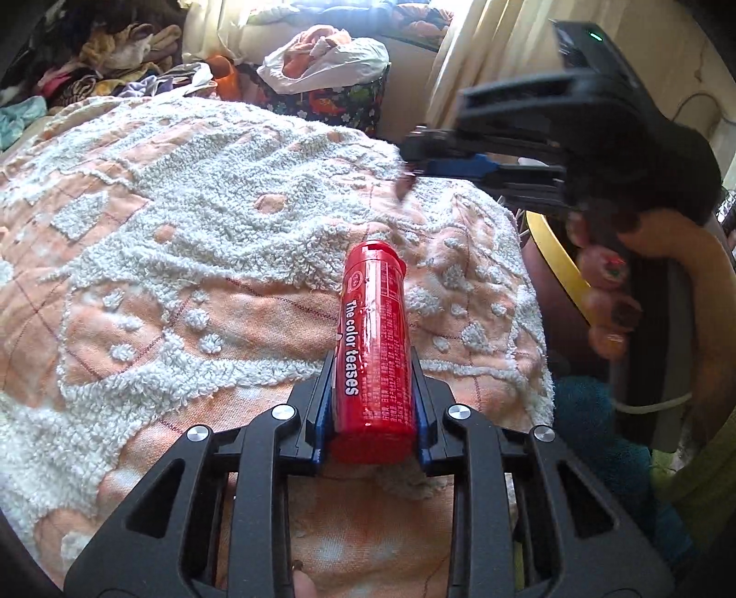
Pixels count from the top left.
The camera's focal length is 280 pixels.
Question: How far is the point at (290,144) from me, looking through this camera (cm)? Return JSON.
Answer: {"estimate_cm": 22.0}

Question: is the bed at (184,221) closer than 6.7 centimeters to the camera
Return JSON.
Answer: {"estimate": false}

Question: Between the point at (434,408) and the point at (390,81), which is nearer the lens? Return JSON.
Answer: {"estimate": "point at (434,408)"}

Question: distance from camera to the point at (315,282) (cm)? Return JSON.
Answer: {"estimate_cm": 14.2}

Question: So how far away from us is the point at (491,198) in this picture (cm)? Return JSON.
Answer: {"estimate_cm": 28.2}

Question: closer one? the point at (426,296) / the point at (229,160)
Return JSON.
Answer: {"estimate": "point at (426,296)"}

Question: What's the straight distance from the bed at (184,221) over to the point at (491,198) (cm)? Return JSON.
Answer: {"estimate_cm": 29.1}

